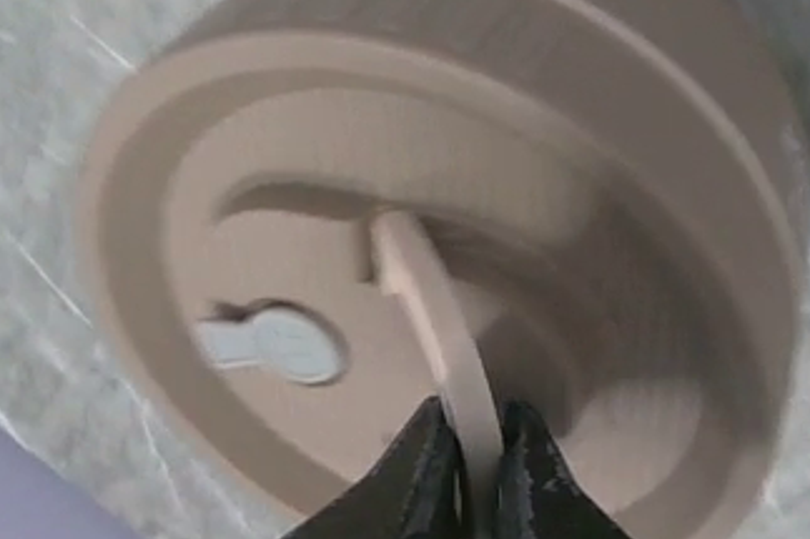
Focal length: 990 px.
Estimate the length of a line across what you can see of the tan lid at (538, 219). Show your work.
Real span ≈ 10.7 cm
Edges: (87, 156), (800, 256)
Apparent span = sqrt((800 - 87)^2 + (256 - 156)^2) = 720 px
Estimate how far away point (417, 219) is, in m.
0.140
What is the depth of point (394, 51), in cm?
12.4
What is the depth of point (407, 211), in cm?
14.0
